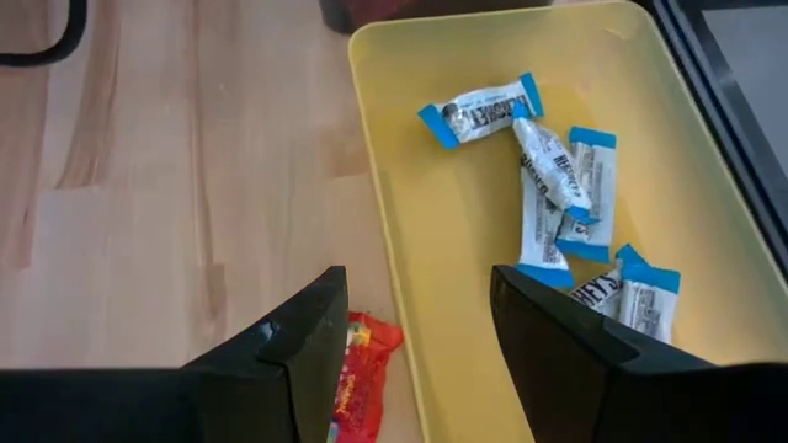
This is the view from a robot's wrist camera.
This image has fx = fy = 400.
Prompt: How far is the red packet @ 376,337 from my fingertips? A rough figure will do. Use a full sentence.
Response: From the fingertips, the distance to the red packet @ 376,337 comes to 12 cm.

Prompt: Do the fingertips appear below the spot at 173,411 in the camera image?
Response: No.

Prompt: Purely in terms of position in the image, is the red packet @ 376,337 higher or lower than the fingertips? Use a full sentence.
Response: The red packet @ 376,337 is lower in the image.

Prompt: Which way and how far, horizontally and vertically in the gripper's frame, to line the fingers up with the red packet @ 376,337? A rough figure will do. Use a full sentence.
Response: In the gripper's frame, pointing the fingers straight at the red packet @ 376,337 calls for a shift of 2 cm left and 8 cm down.

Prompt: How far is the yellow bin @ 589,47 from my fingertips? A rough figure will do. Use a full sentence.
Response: From the fingertips, the distance to the yellow bin @ 589,47 comes to 24 cm.

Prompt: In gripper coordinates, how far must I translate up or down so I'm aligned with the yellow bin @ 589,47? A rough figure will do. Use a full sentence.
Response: For the arm to point straight at the yellow bin @ 589,47, its up/down shift in gripper coordinates is 7 cm up.

